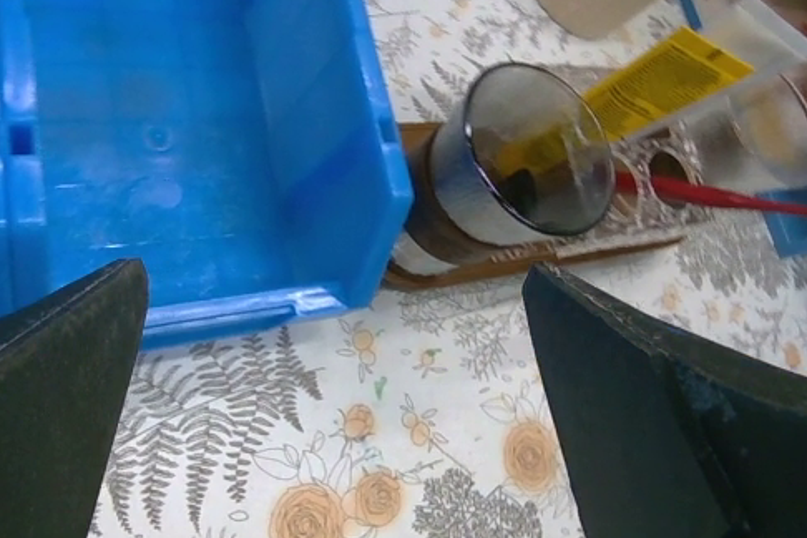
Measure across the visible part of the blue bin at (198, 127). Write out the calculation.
True size ~ 14.9 cm
Edge pixels: (1, 75), (376, 56)
Size in the image = sqrt((376 - 1)**2 + (75 - 56)**2) = 375 px
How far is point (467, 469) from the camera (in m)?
0.368
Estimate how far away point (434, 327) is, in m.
0.389
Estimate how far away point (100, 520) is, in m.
0.284
